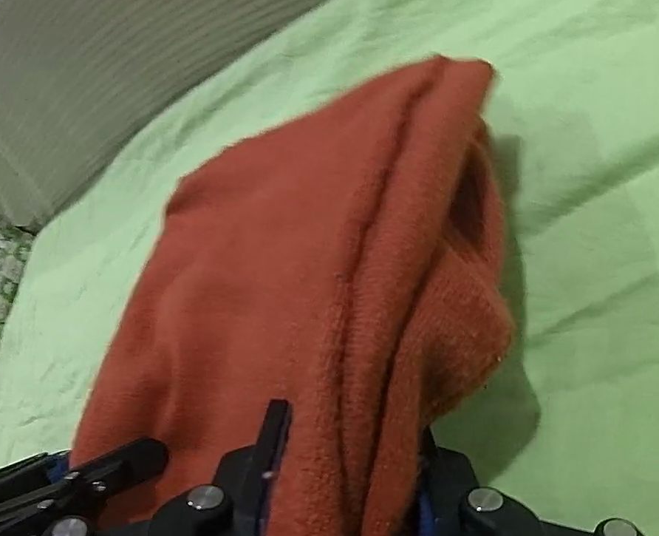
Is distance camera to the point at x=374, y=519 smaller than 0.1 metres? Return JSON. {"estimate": true}
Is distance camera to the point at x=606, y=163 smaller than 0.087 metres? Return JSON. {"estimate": false}
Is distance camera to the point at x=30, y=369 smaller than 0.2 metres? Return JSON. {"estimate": false}
